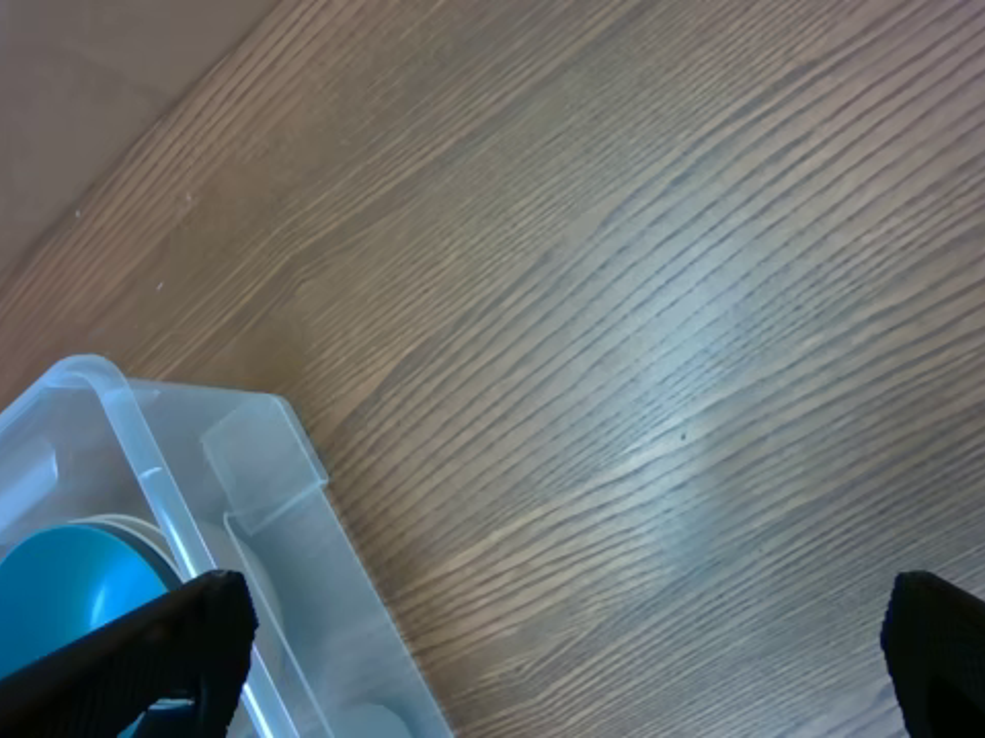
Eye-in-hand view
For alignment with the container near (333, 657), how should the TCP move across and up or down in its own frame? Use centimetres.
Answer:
It's 14.5 cm left and 27.3 cm down.
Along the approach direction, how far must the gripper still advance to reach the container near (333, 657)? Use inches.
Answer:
9.2 in.
